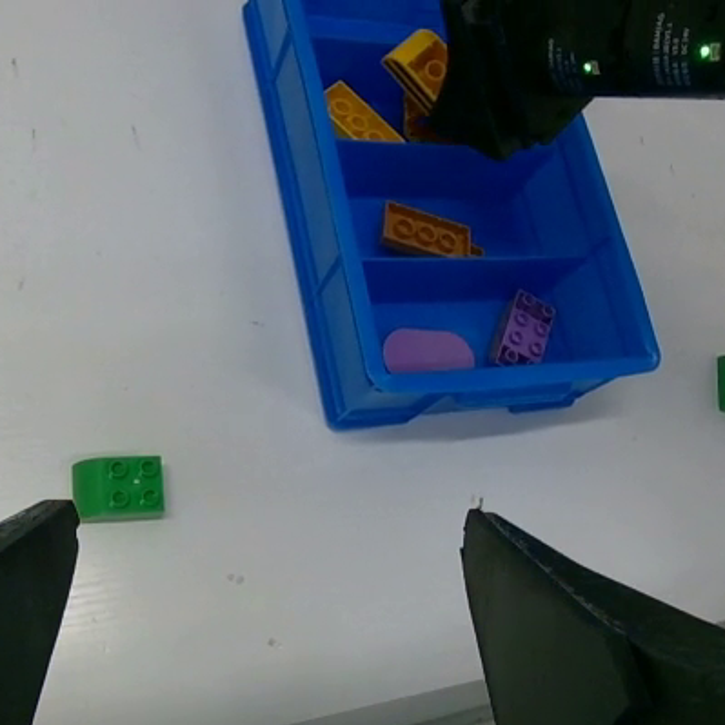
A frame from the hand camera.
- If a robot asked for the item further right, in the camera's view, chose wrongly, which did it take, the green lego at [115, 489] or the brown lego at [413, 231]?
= the green lego
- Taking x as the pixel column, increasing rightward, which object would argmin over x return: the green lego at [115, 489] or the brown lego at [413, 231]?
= the green lego
